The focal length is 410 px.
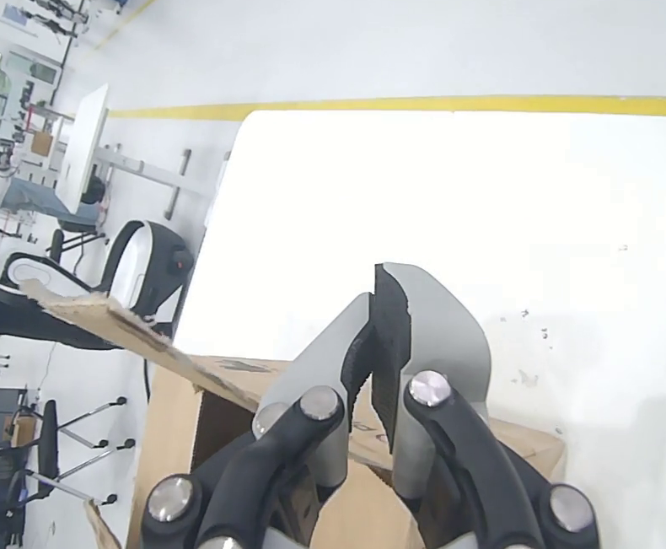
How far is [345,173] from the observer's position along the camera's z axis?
47.4 cm

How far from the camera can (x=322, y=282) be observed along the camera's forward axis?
0.469m

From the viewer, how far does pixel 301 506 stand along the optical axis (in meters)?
0.081

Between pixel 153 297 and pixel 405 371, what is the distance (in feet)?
7.772

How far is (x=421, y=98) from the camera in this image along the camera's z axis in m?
1.270

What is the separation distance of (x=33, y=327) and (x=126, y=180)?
78.51 inches

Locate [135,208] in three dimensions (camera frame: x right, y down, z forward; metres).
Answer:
(-1.585, -0.510, 3.385)

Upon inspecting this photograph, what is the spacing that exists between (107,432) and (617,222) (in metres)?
3.409

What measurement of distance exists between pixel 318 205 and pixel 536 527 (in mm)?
464

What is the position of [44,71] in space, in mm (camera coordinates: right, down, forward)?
(-4281, -2994, 6313)

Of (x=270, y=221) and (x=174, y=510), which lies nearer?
(x=174, y=510)

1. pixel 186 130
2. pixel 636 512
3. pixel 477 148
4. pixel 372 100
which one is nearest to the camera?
pixel 636 512

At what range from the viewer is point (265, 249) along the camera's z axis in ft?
1.923

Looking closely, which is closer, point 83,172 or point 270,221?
point 270,221

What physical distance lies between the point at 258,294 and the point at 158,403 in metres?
0.258

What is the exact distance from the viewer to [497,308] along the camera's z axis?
293mm

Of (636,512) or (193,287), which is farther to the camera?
(193,287)

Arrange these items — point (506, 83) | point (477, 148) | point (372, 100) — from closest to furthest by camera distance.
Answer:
1. point (477, 148)
2. point (506, 83)
3. point (372, 100)

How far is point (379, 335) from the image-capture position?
11.4 cm

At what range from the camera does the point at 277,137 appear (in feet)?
2.024

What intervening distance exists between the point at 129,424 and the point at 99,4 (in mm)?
5964

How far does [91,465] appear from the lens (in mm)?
2953

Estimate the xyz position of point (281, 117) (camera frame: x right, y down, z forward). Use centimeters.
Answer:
(-7.9, -22.9, 61.5)
